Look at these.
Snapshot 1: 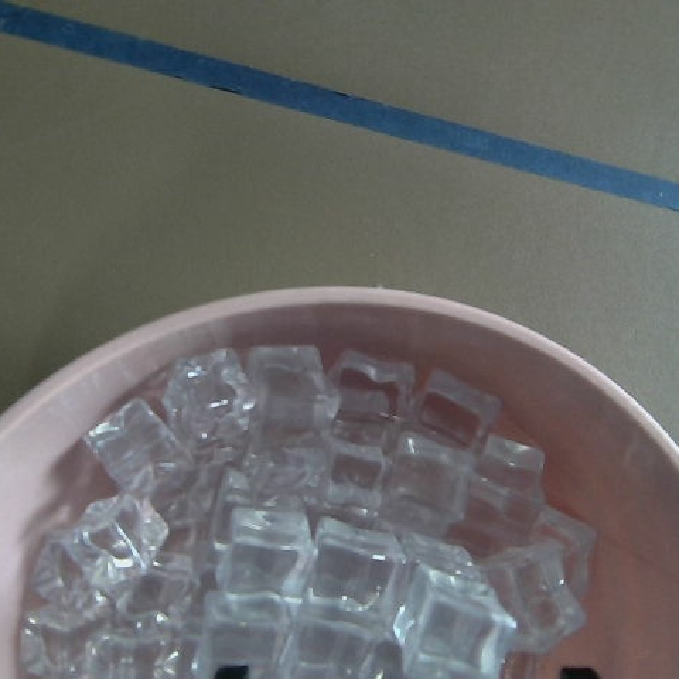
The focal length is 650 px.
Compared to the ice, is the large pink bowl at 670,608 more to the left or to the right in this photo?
Right

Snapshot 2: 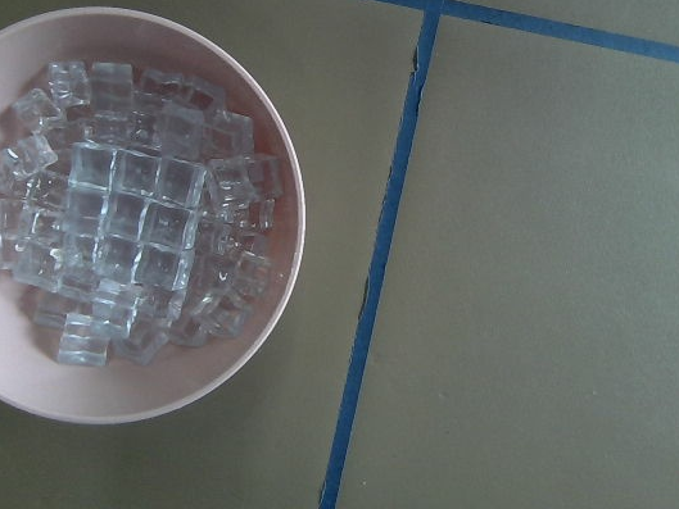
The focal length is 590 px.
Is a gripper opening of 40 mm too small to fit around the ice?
No

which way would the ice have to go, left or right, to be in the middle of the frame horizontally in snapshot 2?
Right

